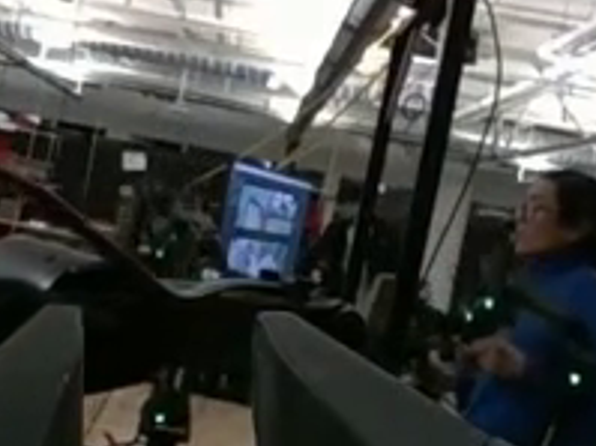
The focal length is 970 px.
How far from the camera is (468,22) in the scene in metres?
1.717

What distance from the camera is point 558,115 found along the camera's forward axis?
223.14 inches

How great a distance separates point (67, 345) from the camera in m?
0.091

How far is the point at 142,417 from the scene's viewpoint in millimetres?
1753

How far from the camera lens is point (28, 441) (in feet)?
0.231

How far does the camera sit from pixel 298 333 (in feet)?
0.326

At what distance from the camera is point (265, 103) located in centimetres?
550.2

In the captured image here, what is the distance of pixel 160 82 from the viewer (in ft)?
18.016
